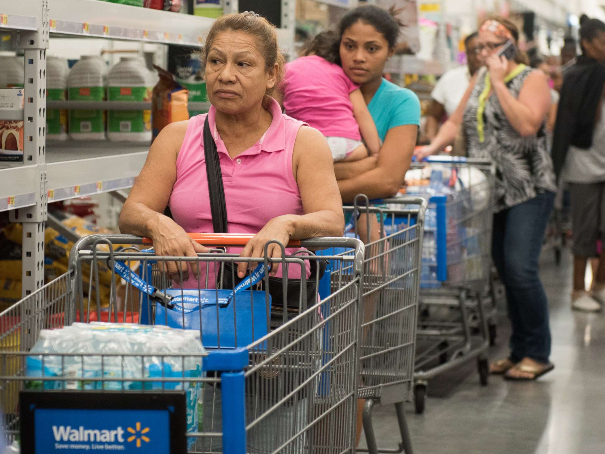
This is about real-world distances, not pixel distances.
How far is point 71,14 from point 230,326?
1.38 metres

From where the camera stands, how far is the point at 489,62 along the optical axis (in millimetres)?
4822

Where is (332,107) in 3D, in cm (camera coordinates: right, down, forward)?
(11, -42, 347)

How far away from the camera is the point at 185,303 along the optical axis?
214 centimetres

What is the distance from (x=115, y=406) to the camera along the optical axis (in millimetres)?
1521

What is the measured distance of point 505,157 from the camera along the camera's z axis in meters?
4.93

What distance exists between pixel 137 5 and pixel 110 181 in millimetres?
669

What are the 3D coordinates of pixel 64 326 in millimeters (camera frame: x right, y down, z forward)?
(-475, 199, 1956)

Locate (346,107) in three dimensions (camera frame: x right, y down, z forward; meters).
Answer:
(0.16, -0.43, 3.48)

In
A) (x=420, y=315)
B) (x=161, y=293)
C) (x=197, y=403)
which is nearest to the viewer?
(x=197, y=403)

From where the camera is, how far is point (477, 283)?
493 cm

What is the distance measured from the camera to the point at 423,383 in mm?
4508

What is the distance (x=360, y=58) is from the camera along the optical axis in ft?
11.4

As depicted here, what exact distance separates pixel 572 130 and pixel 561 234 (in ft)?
11.9

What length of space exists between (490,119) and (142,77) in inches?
72.7

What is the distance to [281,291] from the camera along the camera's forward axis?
2.21 m

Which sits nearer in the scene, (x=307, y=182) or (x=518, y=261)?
(x=307, y=182)

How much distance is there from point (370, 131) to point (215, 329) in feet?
5.11

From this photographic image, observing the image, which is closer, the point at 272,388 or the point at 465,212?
the point at 272,388

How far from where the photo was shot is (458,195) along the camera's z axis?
4.63m

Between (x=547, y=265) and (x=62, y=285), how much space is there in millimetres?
7645

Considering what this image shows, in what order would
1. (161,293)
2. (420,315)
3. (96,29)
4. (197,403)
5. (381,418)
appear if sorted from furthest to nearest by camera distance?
(420,315), (381,418), (96,29), (161,293), (197,403)

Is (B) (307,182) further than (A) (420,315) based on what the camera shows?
No
